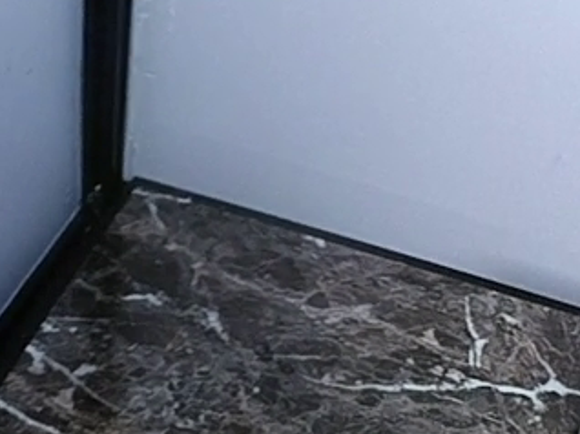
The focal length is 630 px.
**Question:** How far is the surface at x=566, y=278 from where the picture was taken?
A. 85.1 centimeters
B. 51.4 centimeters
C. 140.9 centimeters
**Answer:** B

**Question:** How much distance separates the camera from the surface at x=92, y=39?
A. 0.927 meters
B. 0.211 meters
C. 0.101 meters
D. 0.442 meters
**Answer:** D

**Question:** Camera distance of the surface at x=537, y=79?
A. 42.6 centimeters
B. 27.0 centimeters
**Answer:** A

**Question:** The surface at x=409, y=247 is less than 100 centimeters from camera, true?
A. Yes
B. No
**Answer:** A

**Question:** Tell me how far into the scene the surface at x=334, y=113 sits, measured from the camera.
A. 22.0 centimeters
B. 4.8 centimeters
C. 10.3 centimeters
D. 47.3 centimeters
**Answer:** D

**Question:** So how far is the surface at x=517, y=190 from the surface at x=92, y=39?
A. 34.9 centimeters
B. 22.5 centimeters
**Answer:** A

